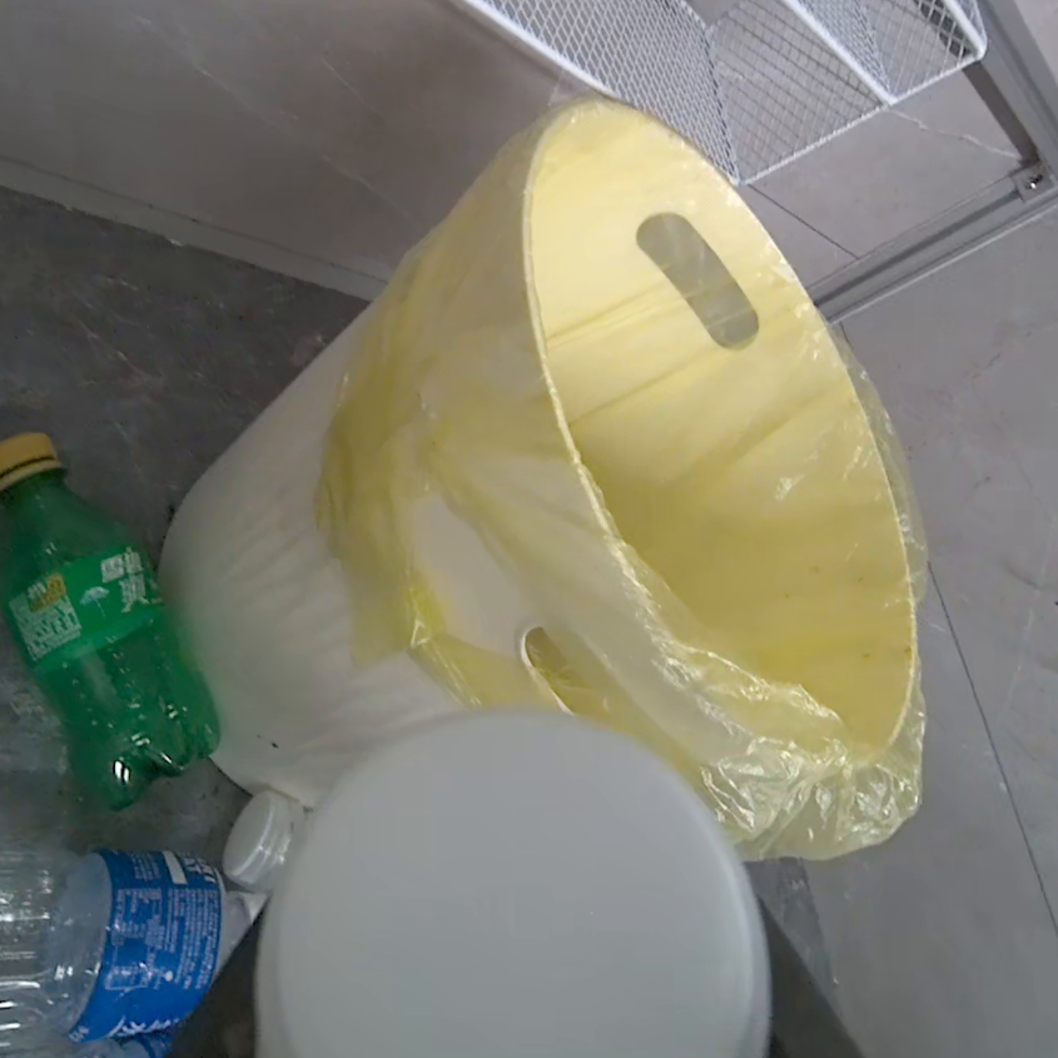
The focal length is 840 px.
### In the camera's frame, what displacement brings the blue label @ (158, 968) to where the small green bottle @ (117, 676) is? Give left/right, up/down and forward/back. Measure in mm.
33 millimetres to the left, then 97 millimetres up, then 36 millimetres forward.

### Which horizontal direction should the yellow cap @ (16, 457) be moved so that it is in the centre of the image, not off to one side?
Right.

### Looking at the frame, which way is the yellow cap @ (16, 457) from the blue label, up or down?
Up.

